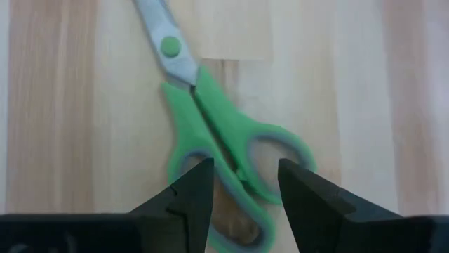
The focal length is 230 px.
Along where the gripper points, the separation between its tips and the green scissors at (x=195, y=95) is 0.9 in.
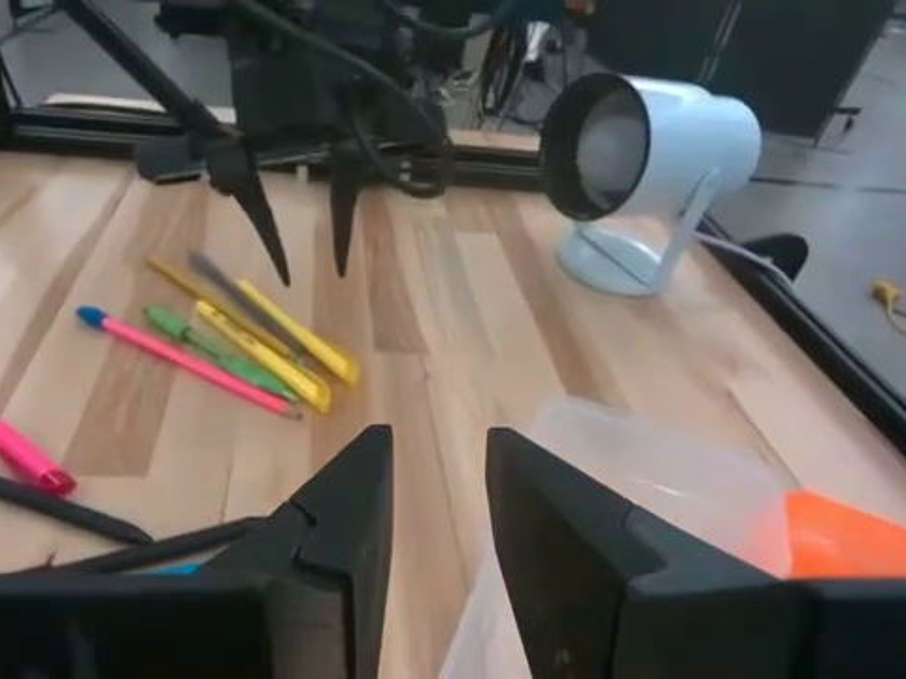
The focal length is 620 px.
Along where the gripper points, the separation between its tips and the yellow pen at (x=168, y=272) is 14.6 in.
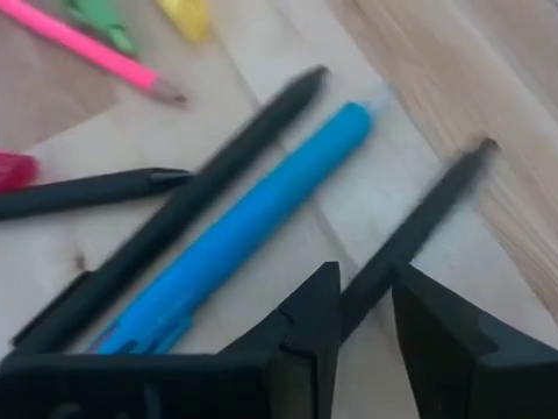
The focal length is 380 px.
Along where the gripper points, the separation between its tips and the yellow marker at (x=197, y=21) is 2.6 in.
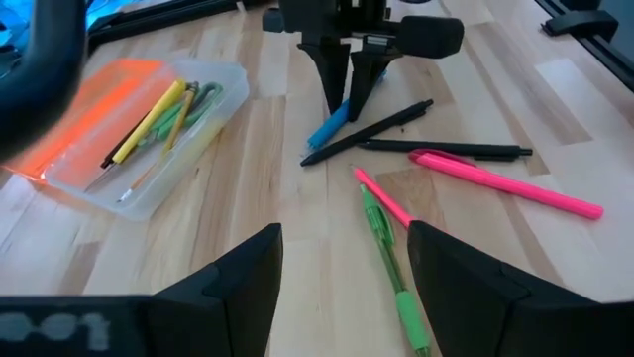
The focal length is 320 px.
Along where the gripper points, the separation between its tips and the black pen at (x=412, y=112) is 8.7 in.
